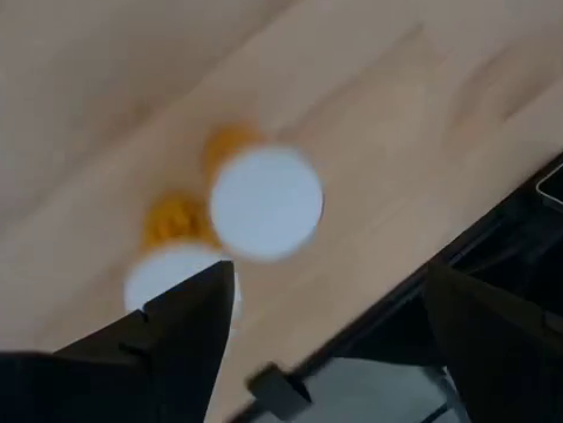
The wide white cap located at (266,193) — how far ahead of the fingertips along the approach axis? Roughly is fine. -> 3 cm
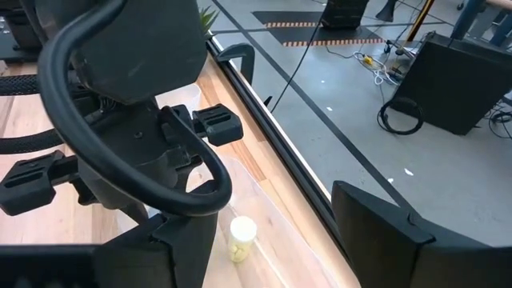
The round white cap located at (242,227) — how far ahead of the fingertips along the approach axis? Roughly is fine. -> 12 cm
